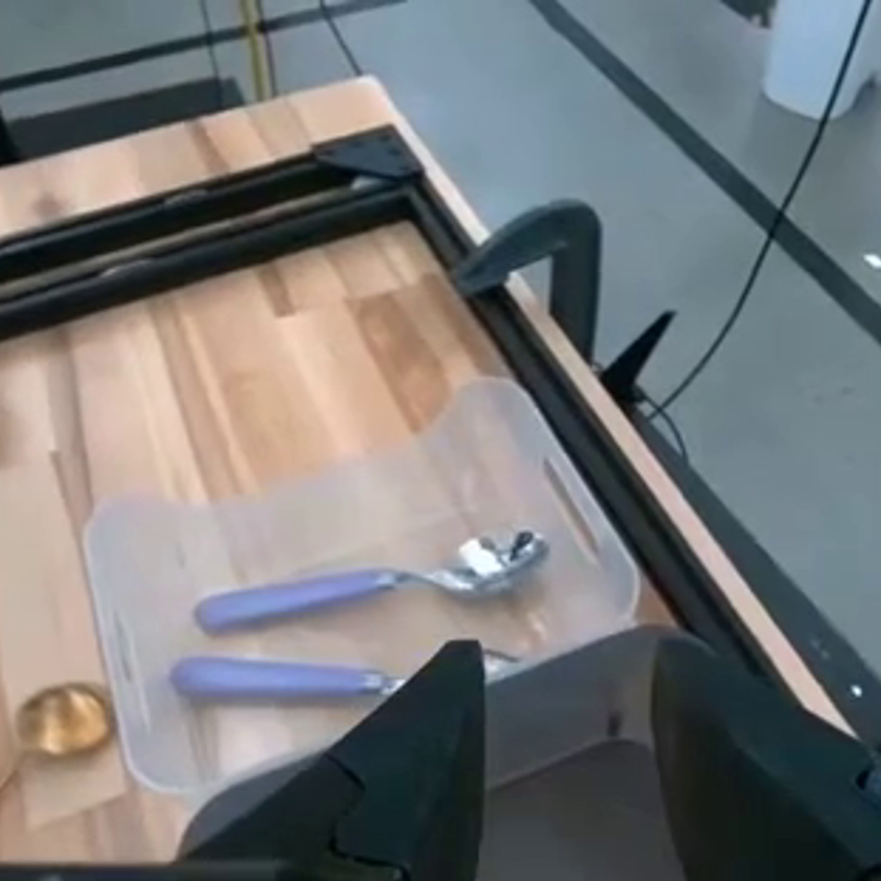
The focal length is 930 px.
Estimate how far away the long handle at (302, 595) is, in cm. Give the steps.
True span ≈ 9.8 cm
Edges: (196, 617), (404, 575)
Span in the image = sqrt((404 - 196)^2 + (617 - 575)^2) = 212 px
Depth = focal length * true span / span in the image = 930 * 9.8 / 212 = 43.0 cm
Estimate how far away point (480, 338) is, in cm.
54.5
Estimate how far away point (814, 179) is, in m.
2.017
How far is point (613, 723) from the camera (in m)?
0.390
